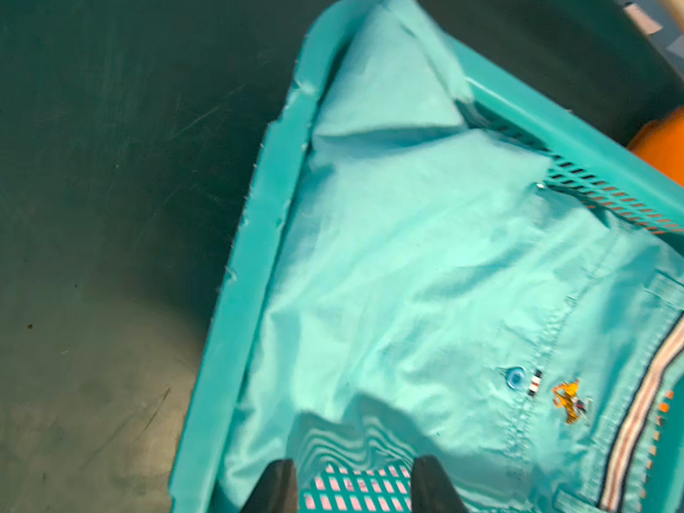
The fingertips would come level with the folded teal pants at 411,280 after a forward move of 12.1 cm.
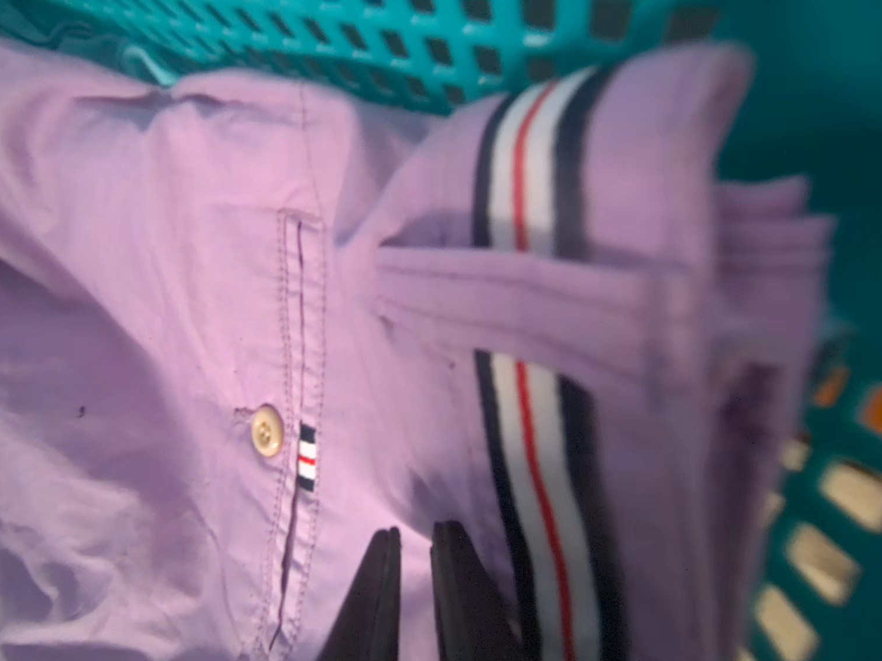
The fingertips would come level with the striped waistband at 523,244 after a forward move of 1.6 cm.
